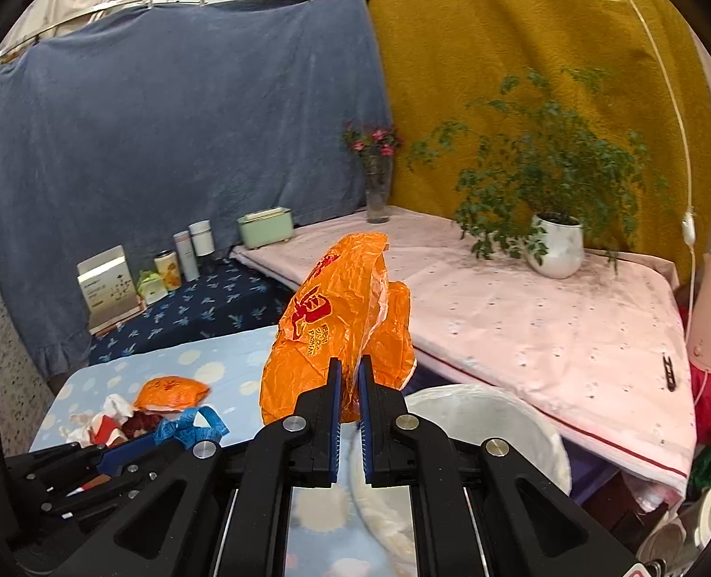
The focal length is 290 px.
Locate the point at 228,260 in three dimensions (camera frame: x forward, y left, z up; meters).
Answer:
(1.099, 0.515, 0.115)

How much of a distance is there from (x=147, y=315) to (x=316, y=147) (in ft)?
3.02

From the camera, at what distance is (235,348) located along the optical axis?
53.1 centimetres

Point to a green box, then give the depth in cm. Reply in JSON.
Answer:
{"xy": [265, 226], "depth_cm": 97.6}

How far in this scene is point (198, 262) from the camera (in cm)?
102.3

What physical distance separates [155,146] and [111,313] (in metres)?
0.60

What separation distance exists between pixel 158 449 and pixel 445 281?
0.61 meters

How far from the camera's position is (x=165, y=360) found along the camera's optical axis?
49.8 centimetres

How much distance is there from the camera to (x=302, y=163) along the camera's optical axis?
1121 millimetres

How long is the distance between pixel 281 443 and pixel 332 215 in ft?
4.25

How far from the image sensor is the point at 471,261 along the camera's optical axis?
0.72 m

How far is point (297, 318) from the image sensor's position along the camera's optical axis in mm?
162

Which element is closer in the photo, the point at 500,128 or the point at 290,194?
the point at 500,128

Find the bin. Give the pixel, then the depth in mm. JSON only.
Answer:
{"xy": [481, 421], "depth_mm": 360}

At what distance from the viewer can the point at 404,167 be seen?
1146 millimetres

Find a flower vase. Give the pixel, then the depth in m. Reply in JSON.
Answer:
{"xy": [377, 187], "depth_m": 1.154}

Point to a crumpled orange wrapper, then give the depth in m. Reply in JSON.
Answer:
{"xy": [335, 322], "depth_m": 0.148}

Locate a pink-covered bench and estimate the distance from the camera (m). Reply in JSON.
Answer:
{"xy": [537, 318], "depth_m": 0.456}

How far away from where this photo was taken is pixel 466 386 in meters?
0.36

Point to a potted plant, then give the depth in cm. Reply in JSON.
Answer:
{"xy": [556, 243], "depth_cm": 53.8}

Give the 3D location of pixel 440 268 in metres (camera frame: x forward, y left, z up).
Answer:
(0.689, -0.208, 0.049)

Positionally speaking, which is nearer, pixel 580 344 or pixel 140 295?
pixel 580 344

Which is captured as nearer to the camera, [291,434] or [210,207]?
[291,434]
